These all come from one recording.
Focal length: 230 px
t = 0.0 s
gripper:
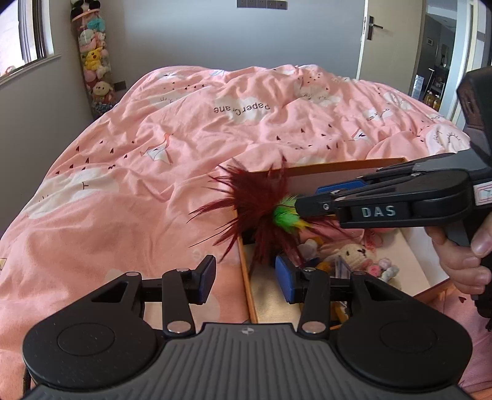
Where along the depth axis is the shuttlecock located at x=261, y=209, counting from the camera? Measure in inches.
10.0 in

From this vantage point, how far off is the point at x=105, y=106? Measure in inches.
66.3 in

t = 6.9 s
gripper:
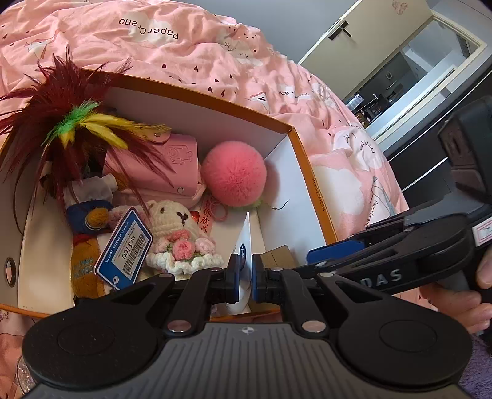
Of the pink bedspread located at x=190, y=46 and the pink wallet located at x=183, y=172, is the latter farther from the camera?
no

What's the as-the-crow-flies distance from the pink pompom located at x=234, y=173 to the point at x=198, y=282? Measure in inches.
7.5 in

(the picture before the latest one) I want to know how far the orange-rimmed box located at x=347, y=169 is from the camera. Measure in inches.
12.8 in

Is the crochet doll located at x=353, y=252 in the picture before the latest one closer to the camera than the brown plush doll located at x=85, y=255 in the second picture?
no

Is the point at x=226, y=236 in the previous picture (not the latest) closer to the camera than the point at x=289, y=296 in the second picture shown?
no

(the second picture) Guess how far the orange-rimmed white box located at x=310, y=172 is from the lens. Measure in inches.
10.2 in

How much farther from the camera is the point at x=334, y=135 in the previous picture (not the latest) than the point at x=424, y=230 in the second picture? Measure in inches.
17.7 in

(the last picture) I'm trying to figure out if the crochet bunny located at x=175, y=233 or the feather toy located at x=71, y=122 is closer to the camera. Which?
the feather toy

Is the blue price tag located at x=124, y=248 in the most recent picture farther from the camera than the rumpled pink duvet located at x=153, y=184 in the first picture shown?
no

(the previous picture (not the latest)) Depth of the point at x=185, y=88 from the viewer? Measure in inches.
32.4 in

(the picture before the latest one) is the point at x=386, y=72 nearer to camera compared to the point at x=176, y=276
no

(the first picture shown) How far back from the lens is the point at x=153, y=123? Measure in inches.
22.8 in

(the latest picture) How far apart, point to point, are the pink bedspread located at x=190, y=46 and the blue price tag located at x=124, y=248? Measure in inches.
22.6 in

